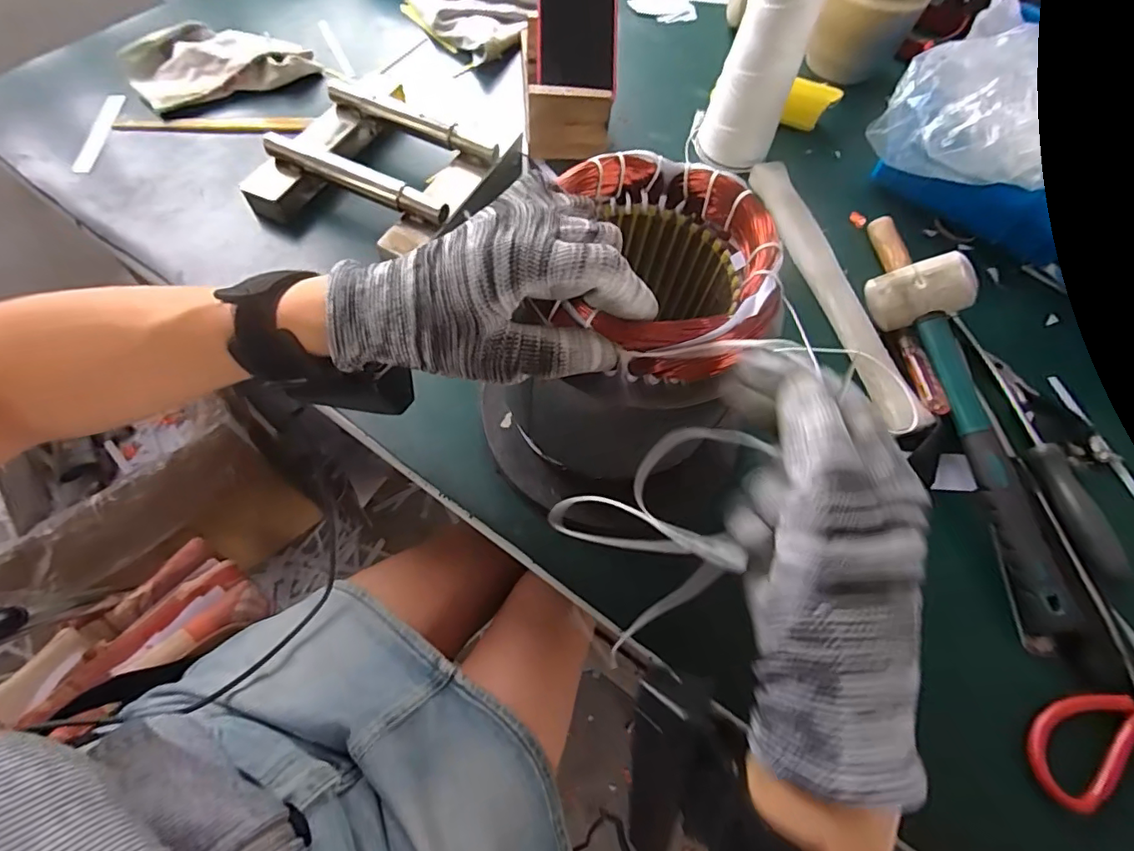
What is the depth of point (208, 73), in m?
0.536
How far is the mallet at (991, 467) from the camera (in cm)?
39.1
